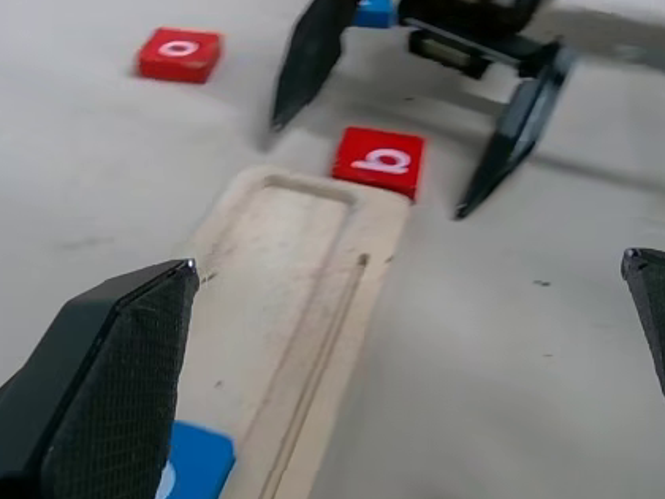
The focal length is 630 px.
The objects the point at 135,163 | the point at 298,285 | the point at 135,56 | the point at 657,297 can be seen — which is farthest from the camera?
the point at 135,56

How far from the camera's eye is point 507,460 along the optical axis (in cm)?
14.9

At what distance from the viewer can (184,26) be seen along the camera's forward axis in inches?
12.38

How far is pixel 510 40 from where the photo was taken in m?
0.241

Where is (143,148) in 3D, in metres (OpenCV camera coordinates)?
(-0.070, -0.038, 0.236)

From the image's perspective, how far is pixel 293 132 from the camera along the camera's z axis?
0.808ft

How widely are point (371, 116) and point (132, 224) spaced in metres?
0.107

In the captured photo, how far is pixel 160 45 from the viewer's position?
27.3cm

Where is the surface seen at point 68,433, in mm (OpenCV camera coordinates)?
(-25, 18, 61)

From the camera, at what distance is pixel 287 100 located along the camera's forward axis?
0.778 ft

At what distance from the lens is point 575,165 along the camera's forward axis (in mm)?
237

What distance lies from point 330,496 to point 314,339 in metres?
0.042

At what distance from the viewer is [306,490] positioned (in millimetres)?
142

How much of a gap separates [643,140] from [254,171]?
0.161 meters

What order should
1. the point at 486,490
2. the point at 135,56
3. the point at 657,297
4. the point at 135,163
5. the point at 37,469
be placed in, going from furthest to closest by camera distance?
the point at 135,56 > the point at 135,163 > the point at 486,490 > the point at 657,297 > the point at 37,469

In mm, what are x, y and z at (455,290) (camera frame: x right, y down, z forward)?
(38, 13, 192)

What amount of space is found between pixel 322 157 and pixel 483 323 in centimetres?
9.1

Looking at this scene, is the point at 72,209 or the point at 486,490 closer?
the point at 486,490

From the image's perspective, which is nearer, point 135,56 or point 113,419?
point 113,419

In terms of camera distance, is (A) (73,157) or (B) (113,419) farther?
(A) (73,157)

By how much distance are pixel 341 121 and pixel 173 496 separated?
0.546 ft

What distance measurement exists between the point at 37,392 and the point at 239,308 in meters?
0.114

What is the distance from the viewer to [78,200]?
215 mm
